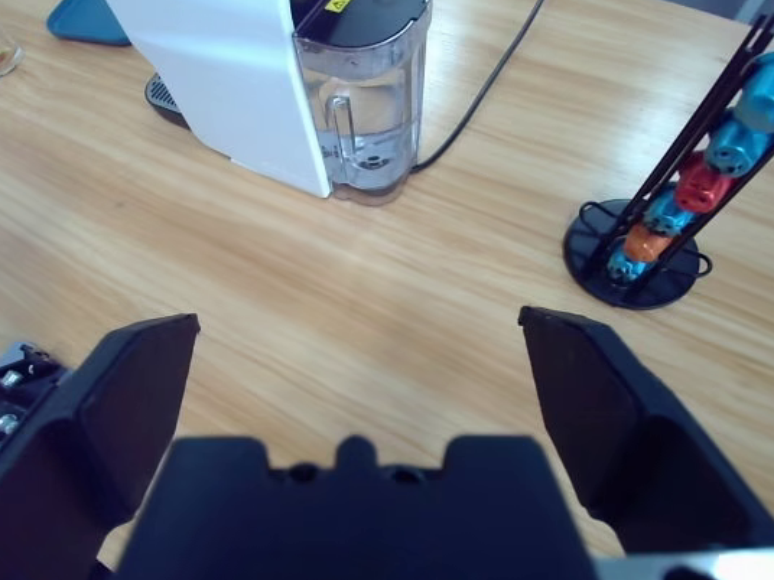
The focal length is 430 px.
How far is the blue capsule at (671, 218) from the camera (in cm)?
28.3
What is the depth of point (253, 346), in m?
0.393
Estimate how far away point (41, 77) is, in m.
0.558
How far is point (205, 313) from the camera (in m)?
0.411
